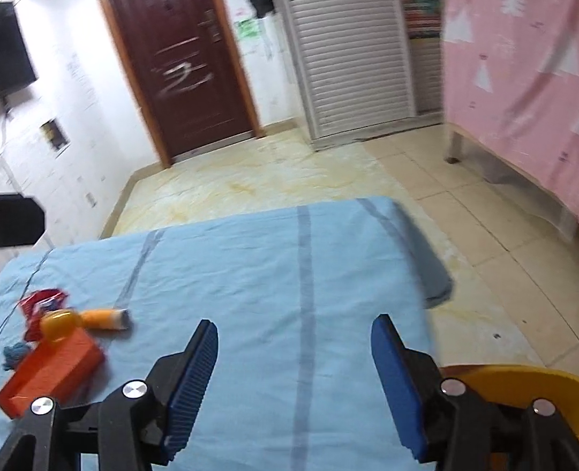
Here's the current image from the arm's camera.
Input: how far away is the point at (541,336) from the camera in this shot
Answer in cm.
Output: ~81.9cm.
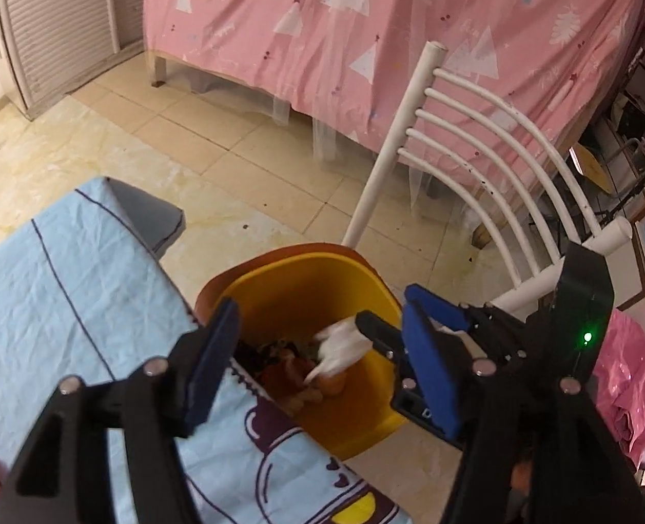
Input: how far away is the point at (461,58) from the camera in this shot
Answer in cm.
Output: ~89.6cm.
